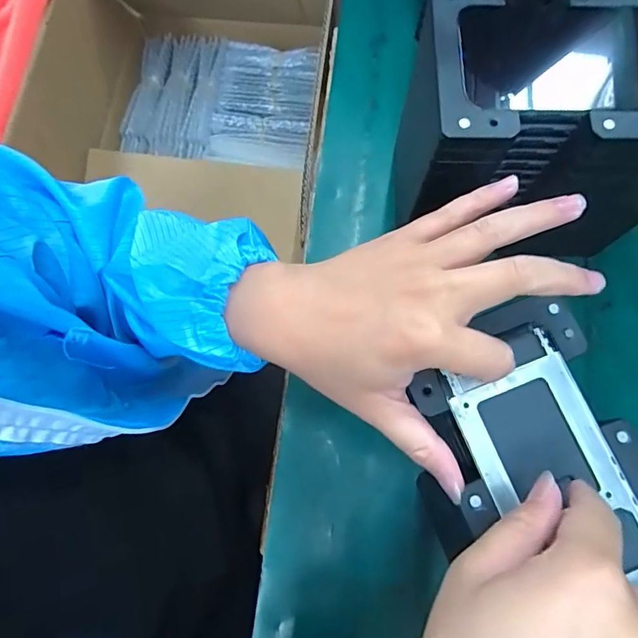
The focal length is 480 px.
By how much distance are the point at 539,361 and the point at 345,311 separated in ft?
0.424

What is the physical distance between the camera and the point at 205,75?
718 millimetres

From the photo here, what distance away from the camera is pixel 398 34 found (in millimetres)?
490

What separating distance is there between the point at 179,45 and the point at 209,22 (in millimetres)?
58

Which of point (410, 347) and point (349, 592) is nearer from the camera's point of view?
point (410, 347)

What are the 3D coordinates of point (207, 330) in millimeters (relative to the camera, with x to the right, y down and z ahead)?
(-63, 7, 274)

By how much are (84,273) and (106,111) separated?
0.479 m

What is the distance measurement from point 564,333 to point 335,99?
0.325 meters

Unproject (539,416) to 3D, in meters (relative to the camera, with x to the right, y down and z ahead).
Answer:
(0.130, 0.057, 0.279)

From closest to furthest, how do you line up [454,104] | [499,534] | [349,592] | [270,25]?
1. [499,534]
2. [454,104]
3. [349,592]
4. [270,25]

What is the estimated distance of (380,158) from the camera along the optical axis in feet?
1.493

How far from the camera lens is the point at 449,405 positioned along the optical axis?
0.910 ft

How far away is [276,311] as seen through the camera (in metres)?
0.258

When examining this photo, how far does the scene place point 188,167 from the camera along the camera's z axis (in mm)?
603

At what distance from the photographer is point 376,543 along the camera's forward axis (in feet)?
1.218

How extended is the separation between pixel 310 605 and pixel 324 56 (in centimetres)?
50.0

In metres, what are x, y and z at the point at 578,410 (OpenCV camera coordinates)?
(0.153, 0.054, 0.279)

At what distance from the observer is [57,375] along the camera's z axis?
0.987 ft

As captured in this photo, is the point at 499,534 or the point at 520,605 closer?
the point at 520,605

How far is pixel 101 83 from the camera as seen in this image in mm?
667

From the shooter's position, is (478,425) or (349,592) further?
(349,592)

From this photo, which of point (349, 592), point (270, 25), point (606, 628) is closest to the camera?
point (606, 628)

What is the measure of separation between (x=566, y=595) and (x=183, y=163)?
0.583 m
